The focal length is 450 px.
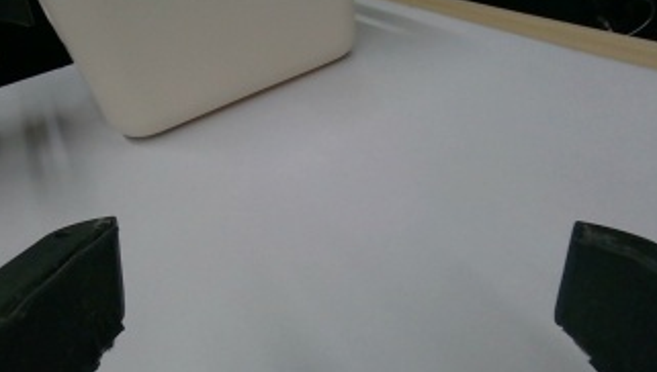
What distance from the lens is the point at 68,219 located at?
295 mm

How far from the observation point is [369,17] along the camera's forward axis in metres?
0.508

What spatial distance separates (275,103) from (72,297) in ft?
1.069

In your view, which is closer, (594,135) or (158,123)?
(594,135)

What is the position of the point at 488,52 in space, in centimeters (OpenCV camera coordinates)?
(13.8, -11.6, 40.1)

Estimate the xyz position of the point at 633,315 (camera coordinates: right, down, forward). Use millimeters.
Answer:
(47, 20, 71)

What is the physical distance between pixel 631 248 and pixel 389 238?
0.175 metres

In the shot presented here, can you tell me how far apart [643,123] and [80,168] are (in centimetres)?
39.9

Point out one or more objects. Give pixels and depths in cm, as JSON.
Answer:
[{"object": "bin", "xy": [199, 23], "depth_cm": 33.2}]

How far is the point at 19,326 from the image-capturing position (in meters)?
0.058

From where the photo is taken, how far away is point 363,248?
0.790 feet

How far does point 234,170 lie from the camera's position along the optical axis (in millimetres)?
314

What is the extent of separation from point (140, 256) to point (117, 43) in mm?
156

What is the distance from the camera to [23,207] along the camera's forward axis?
12.34 inches

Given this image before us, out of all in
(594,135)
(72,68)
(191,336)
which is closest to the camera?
(191,336)

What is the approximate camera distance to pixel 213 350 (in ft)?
0.665

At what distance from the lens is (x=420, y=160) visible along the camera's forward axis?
0.966 ft

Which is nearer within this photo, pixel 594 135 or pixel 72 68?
pixel 594 135
